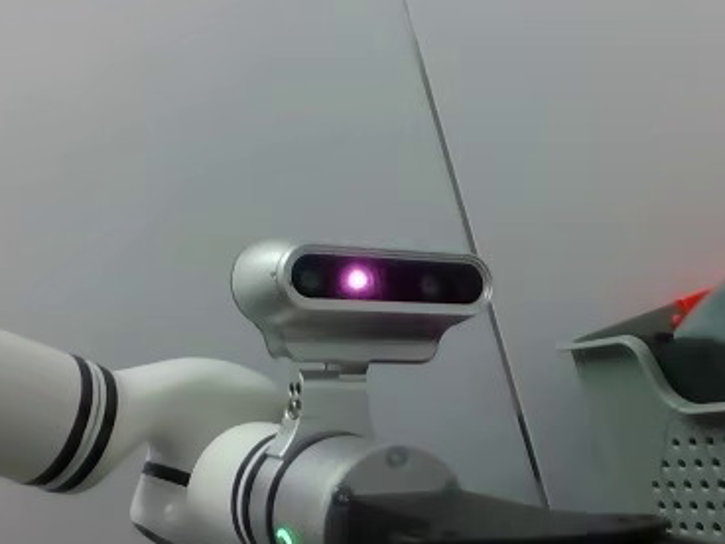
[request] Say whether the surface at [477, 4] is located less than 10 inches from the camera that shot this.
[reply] nope
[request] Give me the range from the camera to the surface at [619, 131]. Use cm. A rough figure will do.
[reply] 72 centimeters
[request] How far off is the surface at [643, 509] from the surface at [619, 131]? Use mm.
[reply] 252 millimeters
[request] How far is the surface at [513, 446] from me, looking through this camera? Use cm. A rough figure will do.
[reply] 72 centimeters
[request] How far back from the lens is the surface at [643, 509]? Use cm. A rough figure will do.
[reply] 57 centimeters
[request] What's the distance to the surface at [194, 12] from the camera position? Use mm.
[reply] 701 millimeters
